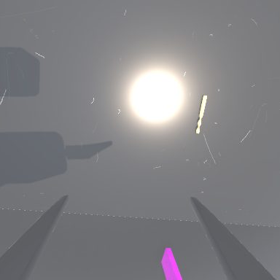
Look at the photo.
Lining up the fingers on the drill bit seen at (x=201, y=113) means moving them 11.2 cm to the right and 3.0 cm up.
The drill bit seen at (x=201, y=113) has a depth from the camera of 24.3 cm.
